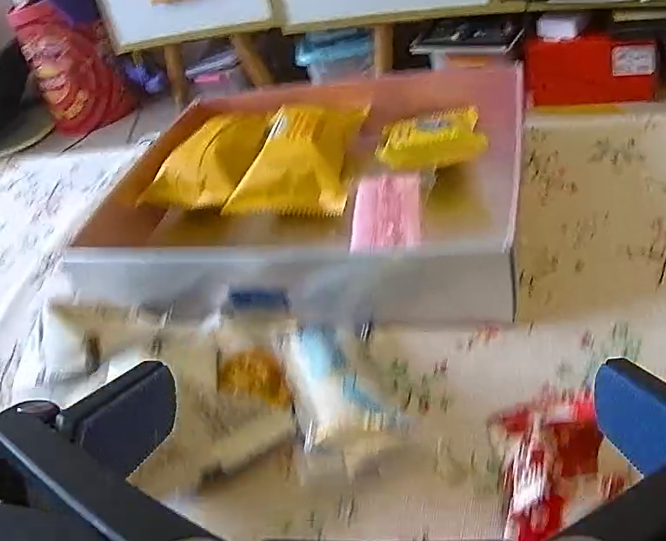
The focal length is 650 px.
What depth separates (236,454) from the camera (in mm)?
251

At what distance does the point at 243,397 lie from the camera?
0.26 meters

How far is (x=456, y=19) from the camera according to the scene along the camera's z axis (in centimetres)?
106.9

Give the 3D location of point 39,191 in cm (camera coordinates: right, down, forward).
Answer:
(-26.7, -6.6, 54.2)

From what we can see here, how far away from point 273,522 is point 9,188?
46.8 centimetres

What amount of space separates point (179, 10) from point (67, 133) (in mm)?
530

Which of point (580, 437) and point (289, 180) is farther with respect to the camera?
point (289, 180)

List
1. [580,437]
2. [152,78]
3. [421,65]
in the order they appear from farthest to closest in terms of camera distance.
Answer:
[152,78], [421,65], [580,437]

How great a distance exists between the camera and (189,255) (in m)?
0.32

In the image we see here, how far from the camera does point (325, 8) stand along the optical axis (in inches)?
42.16

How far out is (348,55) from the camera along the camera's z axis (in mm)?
1164

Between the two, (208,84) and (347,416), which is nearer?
(347,416)

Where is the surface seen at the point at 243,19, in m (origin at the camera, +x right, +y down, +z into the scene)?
(-0.171, -0.461, 1.132)

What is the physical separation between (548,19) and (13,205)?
2.877ft

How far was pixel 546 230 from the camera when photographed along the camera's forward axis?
1.124 ft

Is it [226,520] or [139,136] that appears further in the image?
[139,136]

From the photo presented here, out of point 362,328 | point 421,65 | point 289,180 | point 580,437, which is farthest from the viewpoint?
point 421,65

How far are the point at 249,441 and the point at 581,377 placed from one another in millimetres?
143

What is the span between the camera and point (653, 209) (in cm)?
33.3

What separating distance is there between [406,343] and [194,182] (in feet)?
0.59

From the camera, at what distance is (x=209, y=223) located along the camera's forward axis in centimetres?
42.2

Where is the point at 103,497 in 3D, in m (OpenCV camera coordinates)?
(-0.027, 0.026, 0.068)

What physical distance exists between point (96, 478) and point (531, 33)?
1.12 meters
